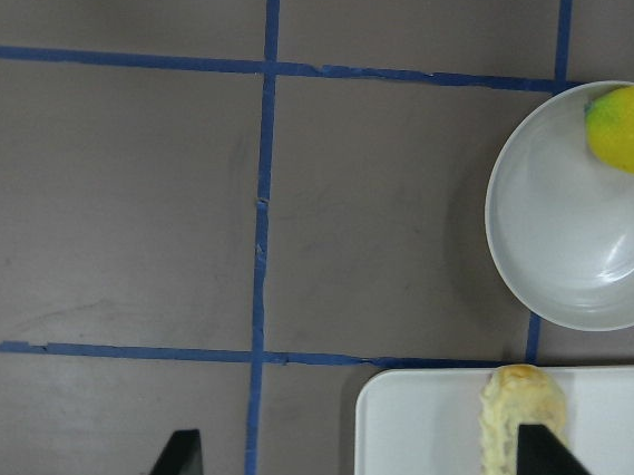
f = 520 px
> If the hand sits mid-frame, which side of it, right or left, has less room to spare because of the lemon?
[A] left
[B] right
B
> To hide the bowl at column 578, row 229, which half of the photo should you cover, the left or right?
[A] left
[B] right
B
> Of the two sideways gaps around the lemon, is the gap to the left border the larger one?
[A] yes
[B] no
A
